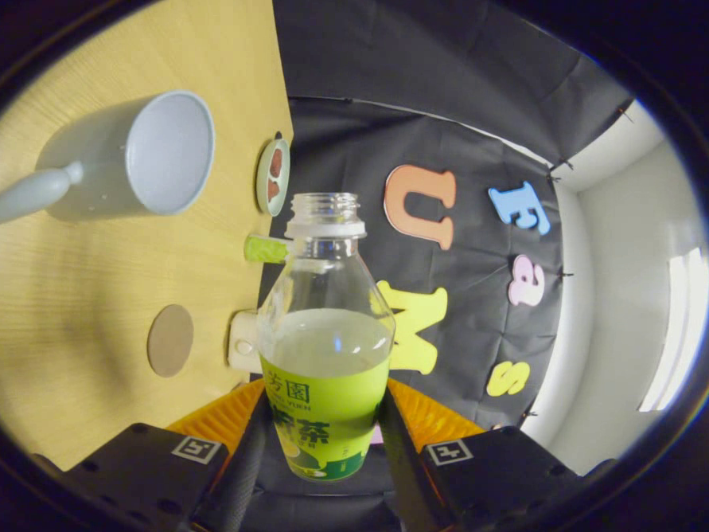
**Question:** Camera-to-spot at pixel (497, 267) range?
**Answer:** That's 88.3 cm.

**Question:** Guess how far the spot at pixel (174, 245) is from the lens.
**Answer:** I'd estimate 29.2 cm.

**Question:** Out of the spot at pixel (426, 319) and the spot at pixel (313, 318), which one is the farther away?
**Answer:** That's the spot at pixel (426, 319).

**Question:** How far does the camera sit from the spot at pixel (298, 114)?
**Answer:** Estimated at 74.1 cm.

